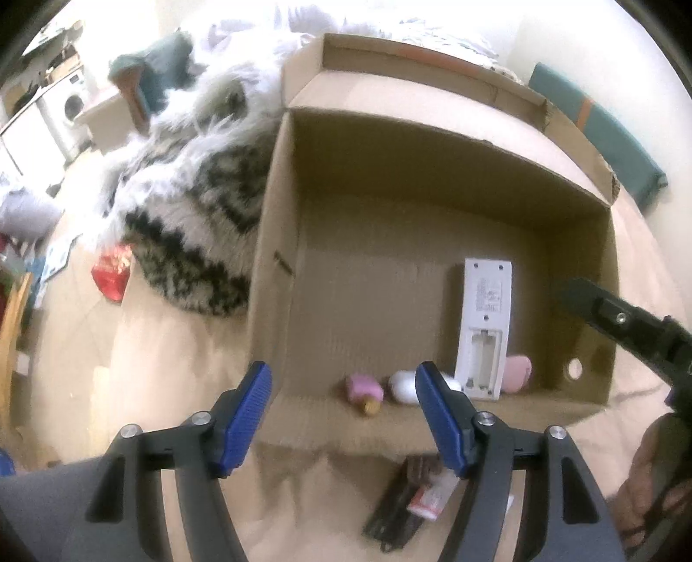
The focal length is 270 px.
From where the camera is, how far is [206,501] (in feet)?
0.125

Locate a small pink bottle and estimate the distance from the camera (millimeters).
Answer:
(365, 390), 174 millimeters

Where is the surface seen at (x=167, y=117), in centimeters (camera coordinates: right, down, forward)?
(-20.4, -19.2, 21.4)

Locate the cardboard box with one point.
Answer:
[277, 277]

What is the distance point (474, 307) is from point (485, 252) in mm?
63

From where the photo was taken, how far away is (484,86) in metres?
0.227

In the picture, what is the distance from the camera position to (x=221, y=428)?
65 mm

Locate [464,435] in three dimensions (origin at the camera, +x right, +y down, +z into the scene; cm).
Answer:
(3.5, 4.4, 6.3)

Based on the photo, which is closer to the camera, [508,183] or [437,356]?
[508,183]

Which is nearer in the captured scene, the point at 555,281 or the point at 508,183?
the point at 508,183

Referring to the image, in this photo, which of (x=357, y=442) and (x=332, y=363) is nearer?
(x=357, y=442)

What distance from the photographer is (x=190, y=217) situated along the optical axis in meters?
0.187

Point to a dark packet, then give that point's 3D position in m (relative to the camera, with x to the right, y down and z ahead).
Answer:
(405, 500), at (0.046, 0.168, 0.151)

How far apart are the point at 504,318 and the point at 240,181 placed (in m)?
0.249

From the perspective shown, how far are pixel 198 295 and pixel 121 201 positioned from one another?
0.128 m

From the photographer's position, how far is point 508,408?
169 millimetres

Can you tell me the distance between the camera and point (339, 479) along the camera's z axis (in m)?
0.168

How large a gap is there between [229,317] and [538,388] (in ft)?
1.052

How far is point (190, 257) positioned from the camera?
0.193m

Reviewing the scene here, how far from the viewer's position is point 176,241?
0.604ft
